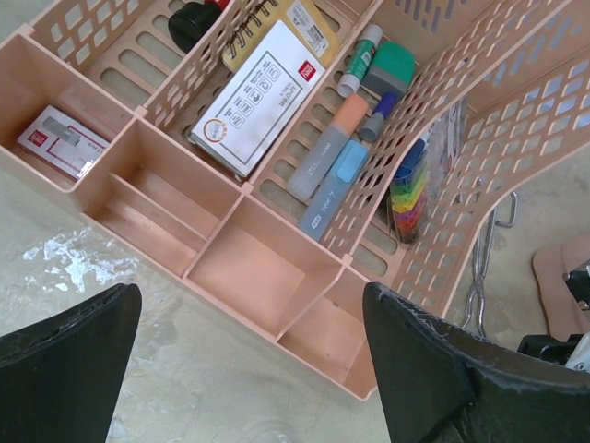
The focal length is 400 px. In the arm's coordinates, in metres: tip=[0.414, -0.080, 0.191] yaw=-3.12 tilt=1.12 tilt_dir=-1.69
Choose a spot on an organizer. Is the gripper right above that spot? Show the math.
Organizer: at (548, 60)
Spot straight below the gripper: (195, 314)
Offset right in the image: about 0.271 m
Offset up in the image: about 0.208 m
Image right, in the arm's axes = (cos(yaw), sin(yaw)) = (cos(-3.12), sin(-3.12)) = (-1.000, -0.022)
Image up, in the arm's axes = (-sin(yaw), cos(yaw)) = (0.022, -1.000)
Move = offset right * image right + offset up * image up = 0.271 * (-1.000, -0.022) + 0.208 * (0.022, -1.000) = (-0.266, -0.214) m
Goal = tip + move = (0.414, -0.080) + (-0.266, -0.214) = (0.148, -0.294) m
Distance to move = sqrt((-0.266)^2 + (-0.214)^2) = 0.341 m
Lined up (within 0.02 m)? 0.341 >= 0.02, so no
